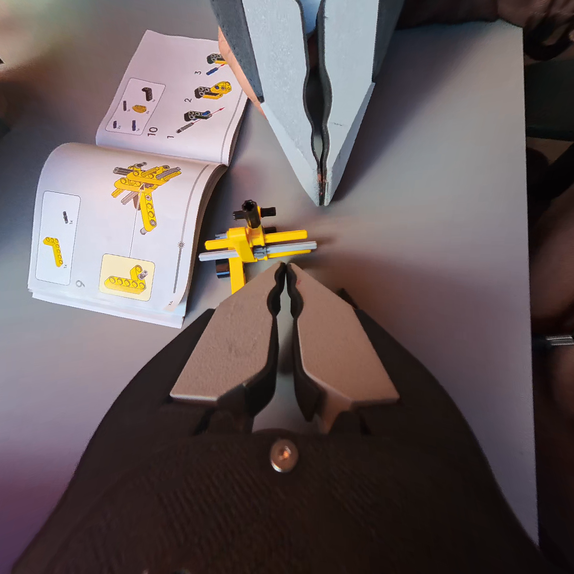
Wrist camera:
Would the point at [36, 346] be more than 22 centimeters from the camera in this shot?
No

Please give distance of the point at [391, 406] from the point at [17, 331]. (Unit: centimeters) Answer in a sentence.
distance from the point at [391, 406] to the point at [17, 331] is roughly 21.3 centimeters

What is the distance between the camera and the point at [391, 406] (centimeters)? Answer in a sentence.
The range from the camera to the point at [391, 406] is 6.3 centimeters.

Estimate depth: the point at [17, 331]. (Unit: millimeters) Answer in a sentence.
The point at [17, 331] sits 149 millimeters from the camera.

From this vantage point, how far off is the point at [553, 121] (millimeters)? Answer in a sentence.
Seen from the camera, the point at [553, 121] lies at a depth of 234 millimeters.

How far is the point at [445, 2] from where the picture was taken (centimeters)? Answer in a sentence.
In this image, the depth of the point at [445, 2] is roughly 19.0 centimeters.

